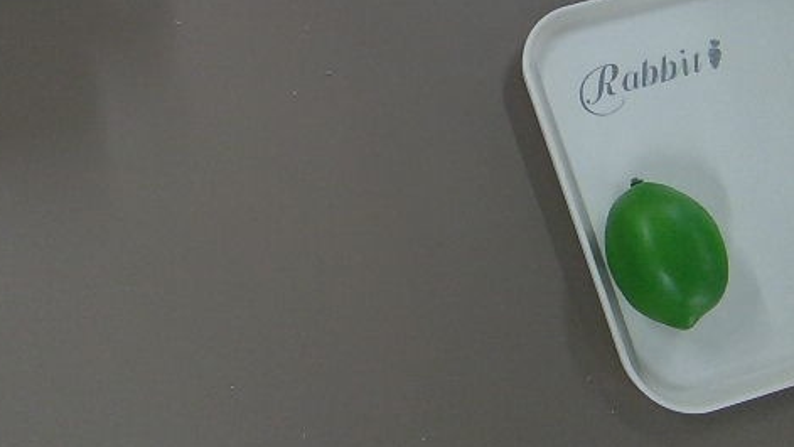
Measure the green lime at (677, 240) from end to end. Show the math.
True span ≈ 5.7 cm
Edges: (624, 294), (707, 211)
Apparent span = sqrt((707 - 624)^2 + (294 - 211)^2) = 117 px
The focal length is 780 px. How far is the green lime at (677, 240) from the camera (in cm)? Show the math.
Depth = focal length * true span / apparent span = 780 * 5.7 / 117 = 38.0 cm
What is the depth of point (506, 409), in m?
0.397
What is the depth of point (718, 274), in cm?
37.1
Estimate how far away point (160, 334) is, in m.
0.405
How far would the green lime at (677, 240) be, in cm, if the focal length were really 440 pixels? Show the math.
Depth = focal length * true span / apparent span = 440 * 5.7 / 117 = 21.4 cm
